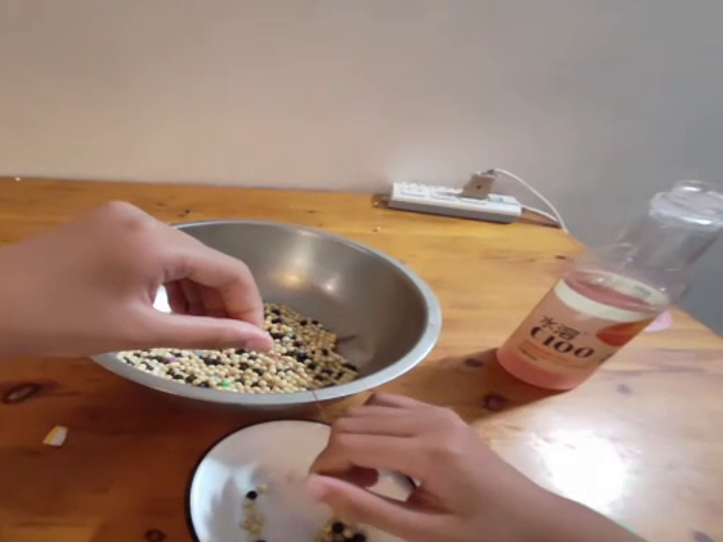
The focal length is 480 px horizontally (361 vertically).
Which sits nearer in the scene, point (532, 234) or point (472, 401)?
point (472, 401)

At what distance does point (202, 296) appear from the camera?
191 mm

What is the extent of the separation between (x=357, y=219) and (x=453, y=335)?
0.274 m

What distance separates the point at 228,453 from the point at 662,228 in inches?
11.80

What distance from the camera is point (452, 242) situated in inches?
25.11

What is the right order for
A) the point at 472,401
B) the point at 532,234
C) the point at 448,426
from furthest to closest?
1. the point at 532,234
2. the point at 472,401
3. the point at 448,426

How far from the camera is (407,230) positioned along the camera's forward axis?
651 millimetres

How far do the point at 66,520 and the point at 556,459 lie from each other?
301mm

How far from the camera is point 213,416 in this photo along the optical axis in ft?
0.958

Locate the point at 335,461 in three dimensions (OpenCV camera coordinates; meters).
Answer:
(-0.011, 0.109, 0.204)

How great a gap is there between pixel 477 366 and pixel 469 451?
0.213m

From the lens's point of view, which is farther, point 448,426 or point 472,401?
point 472,401

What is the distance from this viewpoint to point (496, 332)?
18.28 inches

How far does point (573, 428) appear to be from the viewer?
0.370m

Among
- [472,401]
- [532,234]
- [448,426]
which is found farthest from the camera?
[532,234]

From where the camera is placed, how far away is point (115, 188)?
592mm

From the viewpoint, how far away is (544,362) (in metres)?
0.392

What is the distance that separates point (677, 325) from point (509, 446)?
0.296 metres

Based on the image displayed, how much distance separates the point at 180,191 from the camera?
25.14 inches

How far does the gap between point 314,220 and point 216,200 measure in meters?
0.143

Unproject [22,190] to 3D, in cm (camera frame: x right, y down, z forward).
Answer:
(-42.3, -14.0, 53.4)

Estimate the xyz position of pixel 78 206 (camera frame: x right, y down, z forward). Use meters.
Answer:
(-0.332, -0.106, 0.518)
